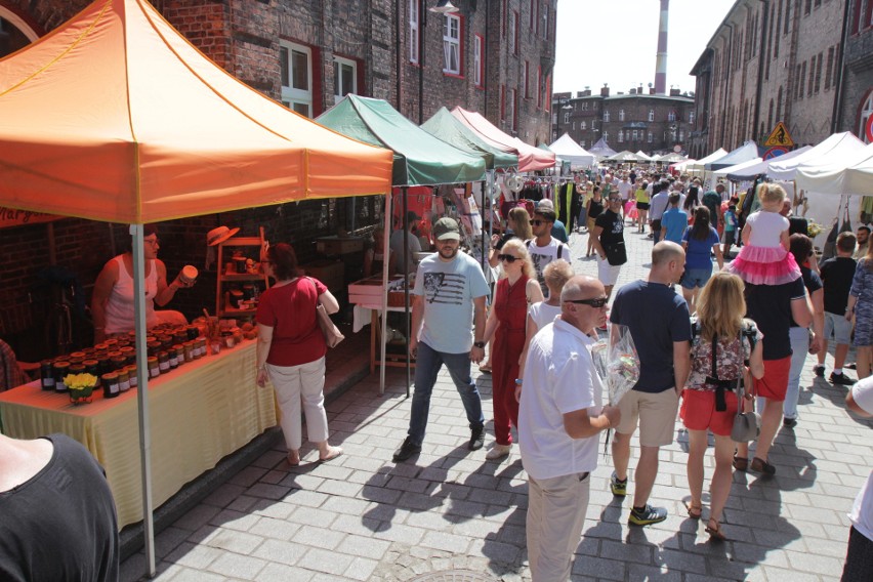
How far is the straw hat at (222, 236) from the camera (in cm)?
603.1
